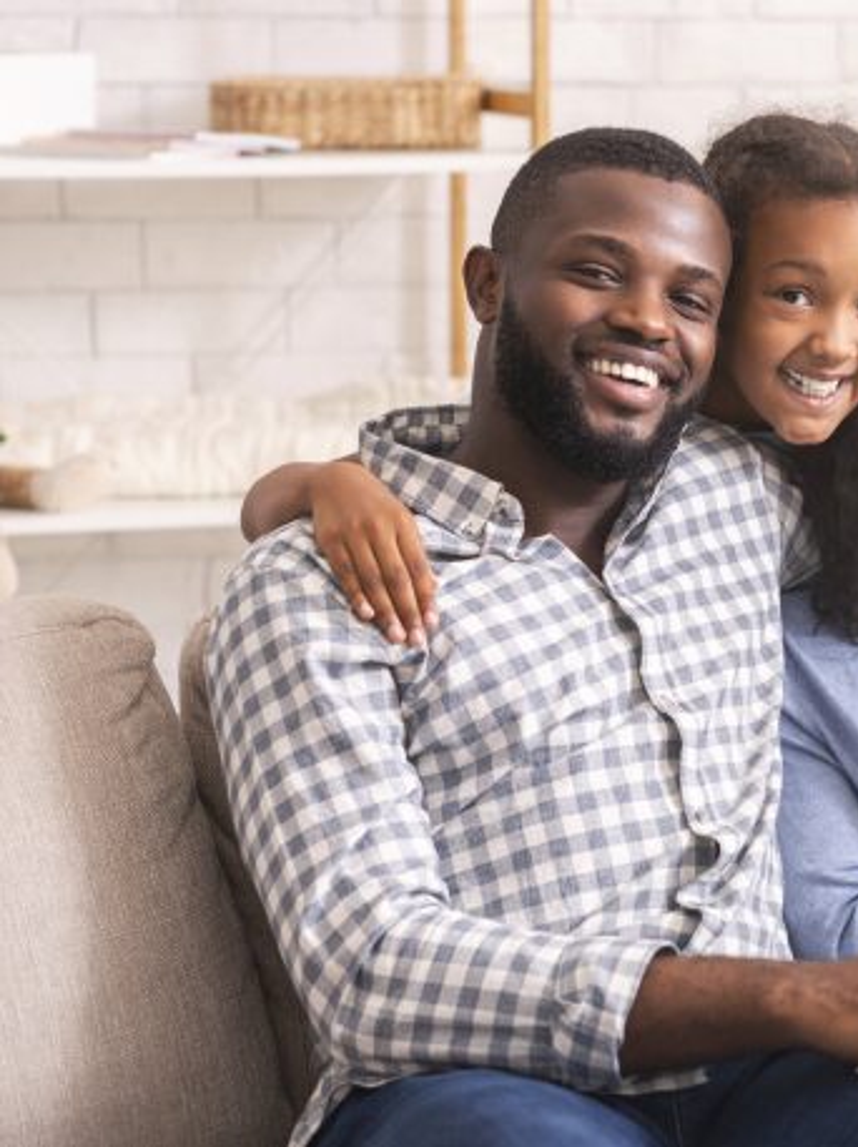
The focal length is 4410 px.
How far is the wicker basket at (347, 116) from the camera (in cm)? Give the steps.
Edges: (209, 111), (481, 111)
Actual span ≈ 36.4 cm
Apparent span = 481 - 209 = 272 px
Depth = focal length × actual span / apparent span = 4410 × 36.4 / 272 = 590.2 cm
